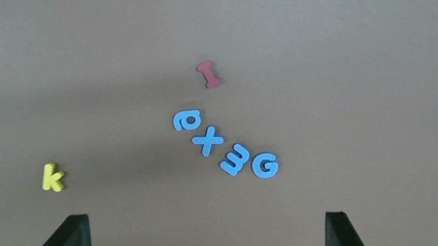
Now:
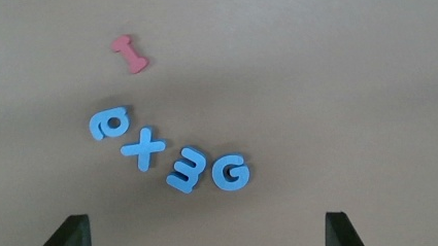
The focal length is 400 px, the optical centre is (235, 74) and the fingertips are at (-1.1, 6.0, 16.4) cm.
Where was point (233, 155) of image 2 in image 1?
[268, 153]
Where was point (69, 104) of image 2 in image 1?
[161, 103]
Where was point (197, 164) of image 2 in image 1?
[243, 156]
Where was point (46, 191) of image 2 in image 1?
[134, 162]
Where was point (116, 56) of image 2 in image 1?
[199, 74]
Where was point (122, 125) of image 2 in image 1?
[195, 122]
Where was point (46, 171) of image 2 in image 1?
[137, 147]
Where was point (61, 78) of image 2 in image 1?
[158, 85]
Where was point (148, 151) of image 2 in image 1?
[211, 143]
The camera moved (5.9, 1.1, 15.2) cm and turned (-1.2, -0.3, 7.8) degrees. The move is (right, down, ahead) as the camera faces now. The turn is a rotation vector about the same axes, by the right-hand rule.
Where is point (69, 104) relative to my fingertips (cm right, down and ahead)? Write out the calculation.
Match in image 1: (161, 103)
Lens distortion: small
Corrected for the turn = (161, 103) rotated by (1.2, 0.3, -7.8) degrees = (167, 104)
Disparity in x = 167 - 69 = 98 px
Pixels from centre = 167 - 235 = -68 px
Depth = (focal length * move right - pixels from centre * move ahead) / disparity = (400 * 5.9 - (-68) * 15.2) / 98 = (2360 - (-1033.6)) / 98 = 3393.6 / 98 = 34.6 cm
Right of the camera = (x - centre x) * depth / focal length = (69 - 235) * 34.6 / 400 = -14.4 cm
Down from the camera = (y - centre y) * depth / focal length = (104 - 74) * 34.6 / 400 = 2.6 cm
From the fingertips = (right, down, depth) - fingertips = (-14.4, 2.6, 34.6) - (-1.1, 6.0, 16.4) = (-13.3, -3.4, 18.2) cm
Between the fingers? no
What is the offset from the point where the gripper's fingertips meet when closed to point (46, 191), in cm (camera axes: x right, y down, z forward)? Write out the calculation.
Match in image 1: (134, 162)
Lens distortion: small
Corrected for the turn = (134, 162) rotated by (1.2, 0.3, -7.8) degrees = (149, 166)
Disparity in x = 149 - 46 = 103 px
Pixels from centre = 149 - 235 = -86 px
Depth = (focal length * move right - pixels from centre * move ahead) / disparity = (400 * 5.9 - (-86) * 15.2) / 103 = (2360 - (-1307.2)) / 103 = 3667.2 / 103 = 35.6 cm
Right of the camera = (x - centre x) * depth / focal length = (46 - 235) * 35.6 / 400 = -16.8 cm
Down from the camera = (y - centre y) * depth / focal length = (191 - 74) * 35.6 / 400 = 10.4 cm
From the fingertips = (right, down, depth) - fingertips = (-16.8, 10.4, 35.6) - (-1.1, 6.0, 16.4) = (-15.7, 4.4, 19.2) cm
Between the fingers? no
